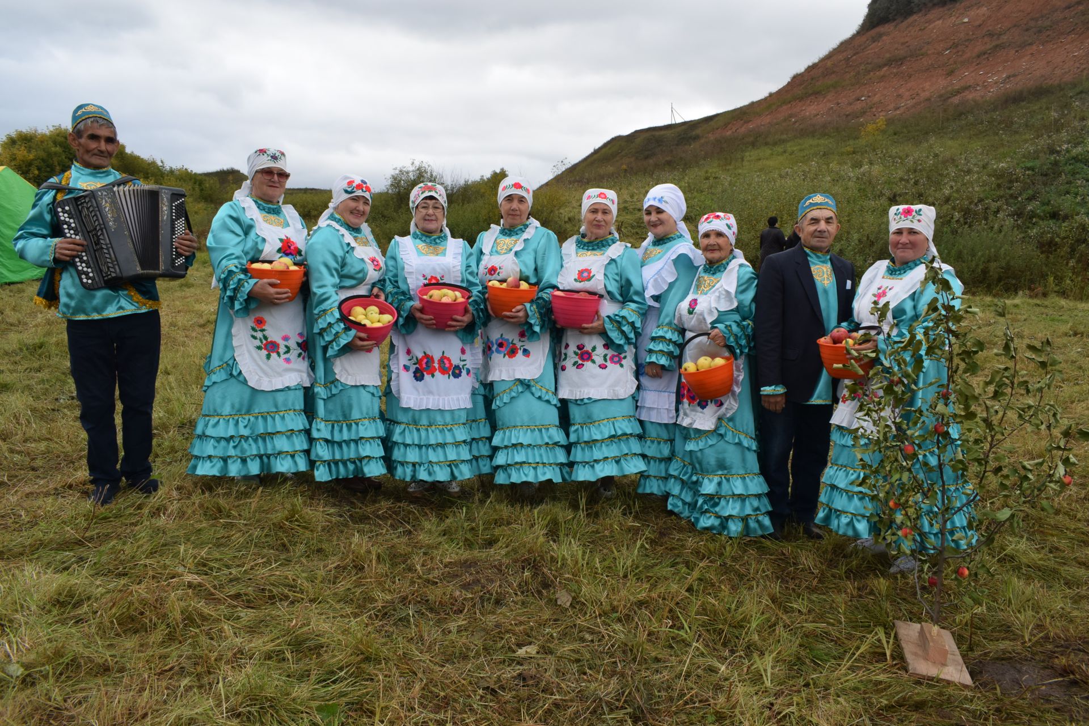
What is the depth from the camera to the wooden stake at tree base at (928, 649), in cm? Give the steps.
Edges: (894, 621), (971, 684)
Physical size across the view: about 42.6 cm
Apparent size = sqrt((971 - 894)^2 + (684 - 621)^2) = 99 px
Focal length: about 680 px
Distance from the camera = focal length * physical size / apparent size = 680 * 42.6 / 99 = 292.6 cm
